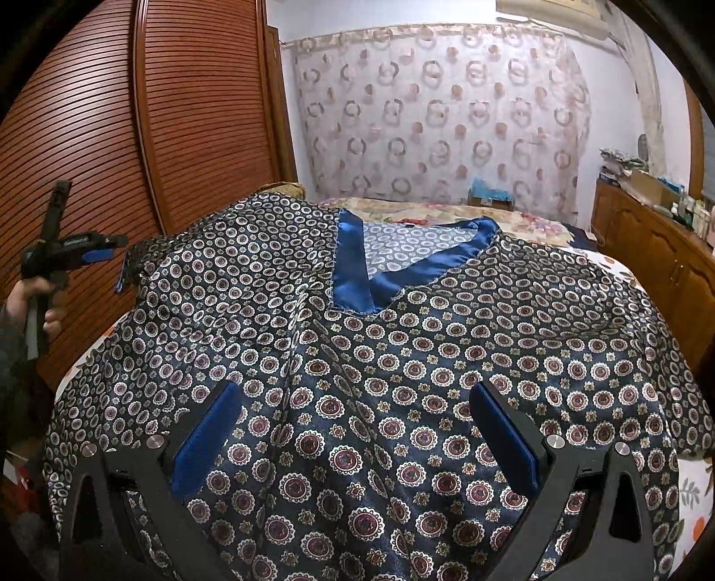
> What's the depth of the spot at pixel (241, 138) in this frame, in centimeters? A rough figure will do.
Around 99 centimeters.
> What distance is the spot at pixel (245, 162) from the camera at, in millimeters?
1057 millimeters, roughly.
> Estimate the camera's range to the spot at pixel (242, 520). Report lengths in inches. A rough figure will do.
4 inches.
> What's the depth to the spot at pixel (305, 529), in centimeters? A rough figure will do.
About 10 centimeters.
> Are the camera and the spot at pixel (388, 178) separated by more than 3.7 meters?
no
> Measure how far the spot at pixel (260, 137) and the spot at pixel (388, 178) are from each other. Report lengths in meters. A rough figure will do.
They're about 1.11 meters apart.
